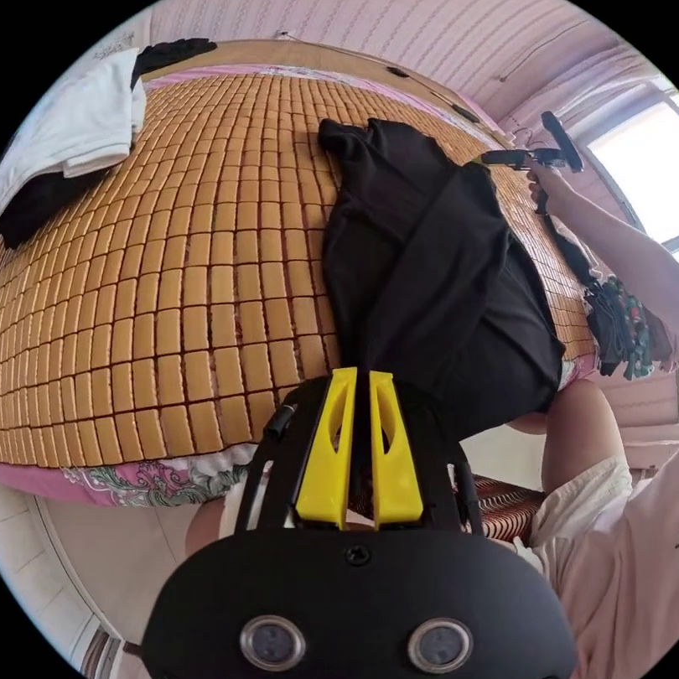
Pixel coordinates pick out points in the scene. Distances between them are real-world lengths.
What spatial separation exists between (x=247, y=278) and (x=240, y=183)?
0.146 metres

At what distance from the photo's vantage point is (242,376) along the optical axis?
19.5cm

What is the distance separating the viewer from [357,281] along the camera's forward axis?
25.2cm

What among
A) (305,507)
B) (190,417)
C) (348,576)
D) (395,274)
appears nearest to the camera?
(348,576)

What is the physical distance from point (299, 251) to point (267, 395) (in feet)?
0.499

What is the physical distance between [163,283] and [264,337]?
4.68 inches

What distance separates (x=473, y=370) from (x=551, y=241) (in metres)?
0.713

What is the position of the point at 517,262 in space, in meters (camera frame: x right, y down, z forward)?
(0.362, -0.173, 0.389)

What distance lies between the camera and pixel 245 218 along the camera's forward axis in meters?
0.240

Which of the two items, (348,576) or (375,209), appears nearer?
(348,576)

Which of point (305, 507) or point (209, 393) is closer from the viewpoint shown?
point (305, 507)

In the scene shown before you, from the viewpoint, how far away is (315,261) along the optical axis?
249mm

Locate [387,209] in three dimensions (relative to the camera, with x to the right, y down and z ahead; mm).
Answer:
(62, -184, 300)

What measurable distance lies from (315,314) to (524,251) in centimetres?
47.8

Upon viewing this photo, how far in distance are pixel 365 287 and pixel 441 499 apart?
224 mm

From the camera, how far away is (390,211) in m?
0.300

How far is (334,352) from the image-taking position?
0.744 feet

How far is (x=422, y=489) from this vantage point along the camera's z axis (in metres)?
0.059

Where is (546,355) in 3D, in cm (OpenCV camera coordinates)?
(39.7, 1.9, 34.2)

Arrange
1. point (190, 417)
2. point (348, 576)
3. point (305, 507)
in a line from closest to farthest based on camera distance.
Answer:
point (348, 576), point (305, 507), point (190, 417)

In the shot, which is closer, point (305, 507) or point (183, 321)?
point (305, 507)

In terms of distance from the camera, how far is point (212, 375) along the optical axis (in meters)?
0.187

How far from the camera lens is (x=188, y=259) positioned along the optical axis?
0.209 metres
